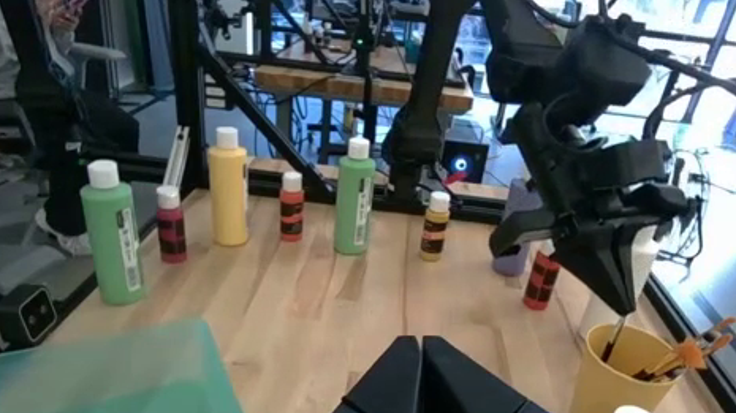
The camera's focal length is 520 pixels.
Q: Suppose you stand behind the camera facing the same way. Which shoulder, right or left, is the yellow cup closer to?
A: Right.
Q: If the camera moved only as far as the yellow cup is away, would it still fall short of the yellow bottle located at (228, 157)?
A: Yes.
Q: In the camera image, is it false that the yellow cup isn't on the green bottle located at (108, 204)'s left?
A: No.
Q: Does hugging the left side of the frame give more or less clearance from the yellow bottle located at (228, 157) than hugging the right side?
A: Less.
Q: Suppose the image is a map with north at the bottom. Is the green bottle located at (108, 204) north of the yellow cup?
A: No.
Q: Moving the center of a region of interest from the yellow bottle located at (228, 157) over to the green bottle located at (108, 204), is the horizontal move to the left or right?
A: Left.
